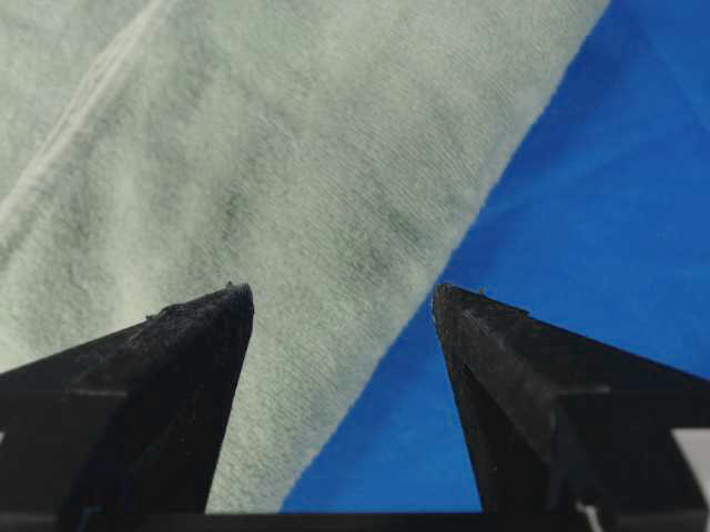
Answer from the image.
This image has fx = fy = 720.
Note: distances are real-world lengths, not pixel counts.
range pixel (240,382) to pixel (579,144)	20.9 centimeters
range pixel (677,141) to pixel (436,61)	13.5 centimeters
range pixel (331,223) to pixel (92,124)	13.0 centimeters
